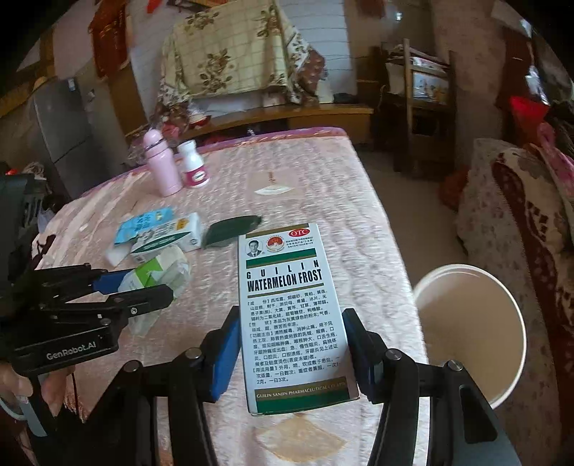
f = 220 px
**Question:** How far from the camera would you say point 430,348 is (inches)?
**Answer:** 15.7 in, roughly.

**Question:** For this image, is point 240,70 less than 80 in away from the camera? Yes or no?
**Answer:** Yes.

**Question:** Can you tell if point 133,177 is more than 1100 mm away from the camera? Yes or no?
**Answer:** No.

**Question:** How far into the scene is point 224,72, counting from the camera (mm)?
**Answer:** The camera is 1091 mm from point 224,72.

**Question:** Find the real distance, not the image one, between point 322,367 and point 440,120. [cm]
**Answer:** They're about 154.1 cm apart.

